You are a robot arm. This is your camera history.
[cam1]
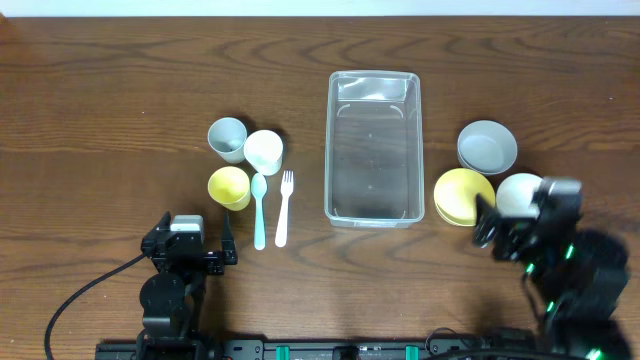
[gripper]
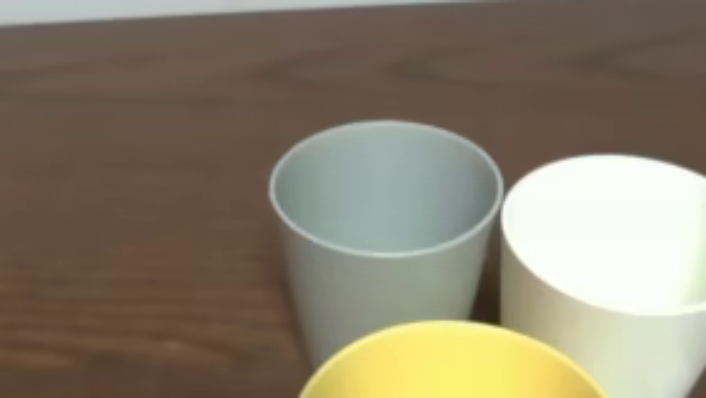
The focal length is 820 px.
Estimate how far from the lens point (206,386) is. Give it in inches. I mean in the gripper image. Measured from the camera, point (206,386) is 12.1 in away.
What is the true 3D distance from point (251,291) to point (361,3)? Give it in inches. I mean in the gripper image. The real-world distance between point (251,291) and point (361,3) is approximately 12.2 in.
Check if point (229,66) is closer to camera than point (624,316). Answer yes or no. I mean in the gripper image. No.
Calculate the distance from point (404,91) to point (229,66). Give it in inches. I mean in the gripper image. distance from point (404,91) to point (229,66) is roughly 4.6 in
